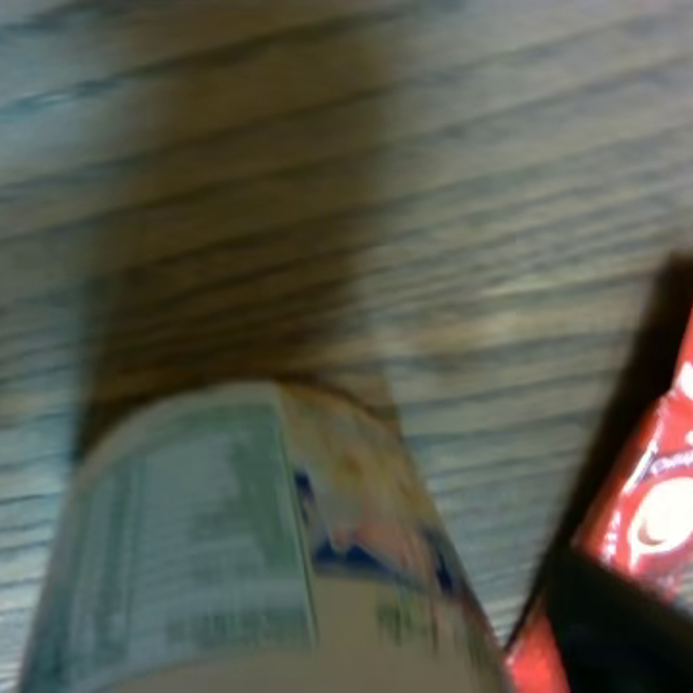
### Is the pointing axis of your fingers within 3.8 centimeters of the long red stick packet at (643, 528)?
no

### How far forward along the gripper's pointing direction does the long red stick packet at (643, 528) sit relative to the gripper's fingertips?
3.2 centimeters more.

